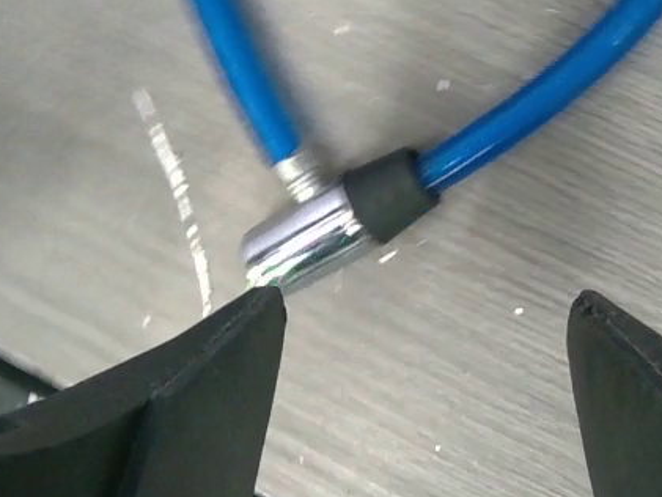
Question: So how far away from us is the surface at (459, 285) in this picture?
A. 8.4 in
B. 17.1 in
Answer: A

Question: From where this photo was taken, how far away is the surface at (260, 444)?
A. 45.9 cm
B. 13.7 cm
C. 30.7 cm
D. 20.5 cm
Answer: B

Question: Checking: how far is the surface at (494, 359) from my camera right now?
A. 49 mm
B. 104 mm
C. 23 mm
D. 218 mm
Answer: D

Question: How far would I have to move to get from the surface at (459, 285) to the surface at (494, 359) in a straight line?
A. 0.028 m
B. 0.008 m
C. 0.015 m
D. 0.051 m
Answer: A

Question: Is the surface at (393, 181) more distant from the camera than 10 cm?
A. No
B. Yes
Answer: B

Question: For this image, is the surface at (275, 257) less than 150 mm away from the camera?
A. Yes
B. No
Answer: B

